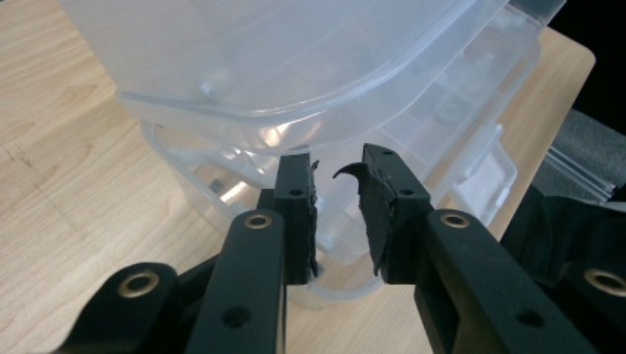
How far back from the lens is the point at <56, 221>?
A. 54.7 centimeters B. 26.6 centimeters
B.
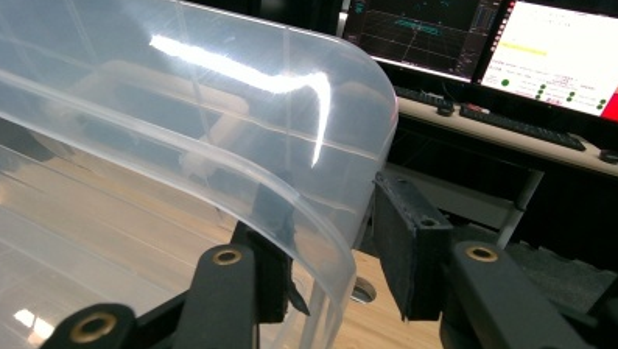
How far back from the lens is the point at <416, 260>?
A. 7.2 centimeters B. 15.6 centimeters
A.
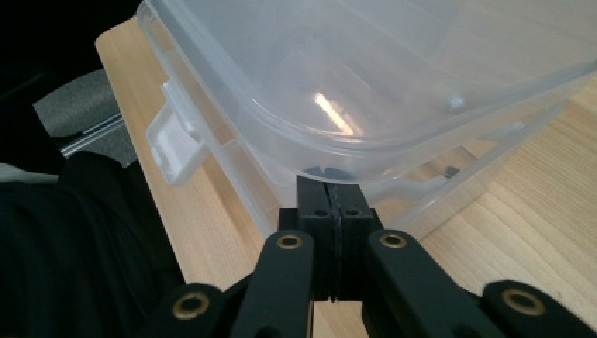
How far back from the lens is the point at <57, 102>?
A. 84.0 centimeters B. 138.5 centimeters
B.
